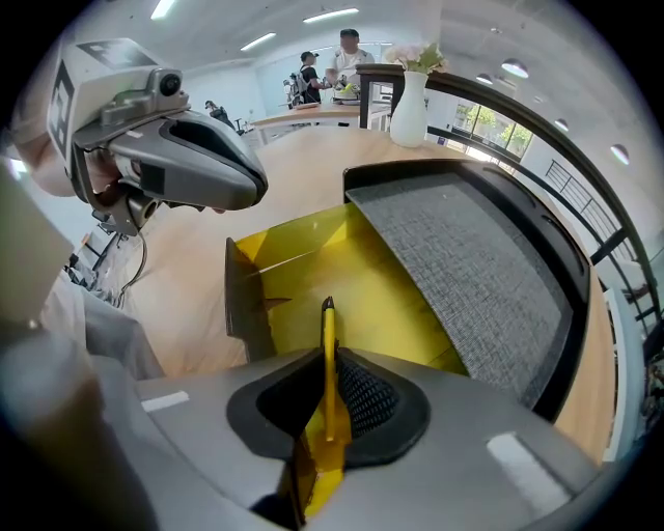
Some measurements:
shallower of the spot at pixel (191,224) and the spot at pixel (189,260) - The spot at pixel (189,260)
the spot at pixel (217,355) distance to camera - 12.0 cm
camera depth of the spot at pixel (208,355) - 12.0 cm
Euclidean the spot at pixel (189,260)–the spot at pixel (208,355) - 14.8 cm
